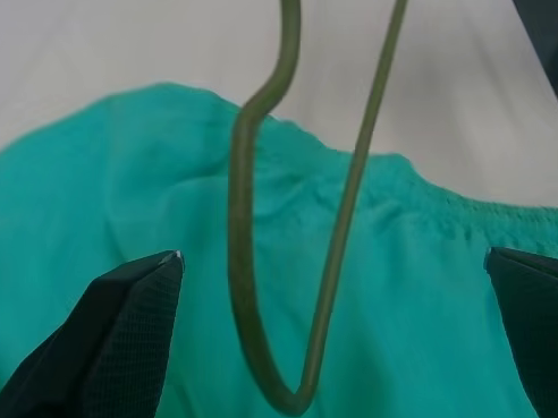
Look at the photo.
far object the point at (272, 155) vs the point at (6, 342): point at (272, 155)
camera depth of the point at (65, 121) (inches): 9.6
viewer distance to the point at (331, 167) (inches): 9.2
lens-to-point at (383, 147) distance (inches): 10.8
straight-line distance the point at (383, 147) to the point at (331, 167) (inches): 2.3
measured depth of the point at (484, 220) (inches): 8.9
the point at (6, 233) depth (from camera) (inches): 8.1
